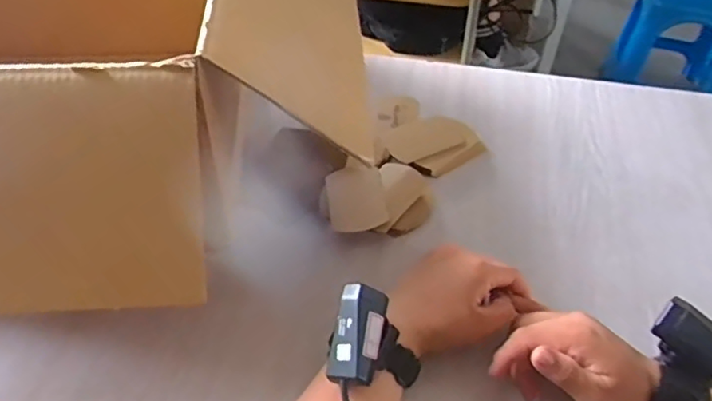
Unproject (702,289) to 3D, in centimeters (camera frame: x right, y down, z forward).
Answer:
(34.1, 8.8, 57.4)

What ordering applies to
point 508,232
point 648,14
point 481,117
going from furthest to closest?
1. point 648,14
2. point 481,117
3. point 508,232

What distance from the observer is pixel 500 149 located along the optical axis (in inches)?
27.52

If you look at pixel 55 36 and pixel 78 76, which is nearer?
pixel 78 76

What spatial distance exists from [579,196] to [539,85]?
21.3 centimetres

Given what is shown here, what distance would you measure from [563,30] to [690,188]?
4.887 ft

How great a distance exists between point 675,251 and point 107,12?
0.75m

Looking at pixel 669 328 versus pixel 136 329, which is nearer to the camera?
pixel 669 328

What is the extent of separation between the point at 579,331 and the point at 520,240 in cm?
17.1

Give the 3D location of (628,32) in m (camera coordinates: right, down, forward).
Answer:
(0.881, -0.543, 1.883)

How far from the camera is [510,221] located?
2.038 ft

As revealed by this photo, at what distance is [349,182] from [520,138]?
0.23 metres

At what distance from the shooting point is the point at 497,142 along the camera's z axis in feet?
2.34

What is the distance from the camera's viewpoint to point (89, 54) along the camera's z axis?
824 millimetres

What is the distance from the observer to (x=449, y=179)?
2.155 ft

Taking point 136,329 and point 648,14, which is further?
point 648,14

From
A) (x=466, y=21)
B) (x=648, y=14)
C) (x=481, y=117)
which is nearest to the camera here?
(x=481, y=117)

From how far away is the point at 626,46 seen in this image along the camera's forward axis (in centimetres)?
194.2

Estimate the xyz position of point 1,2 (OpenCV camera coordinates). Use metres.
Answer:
(-0.461, -0.257, 0.759)

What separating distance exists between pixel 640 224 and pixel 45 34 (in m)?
0.79

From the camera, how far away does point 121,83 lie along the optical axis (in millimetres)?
428

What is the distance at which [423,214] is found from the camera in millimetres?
620

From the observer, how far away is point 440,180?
2.154 ft
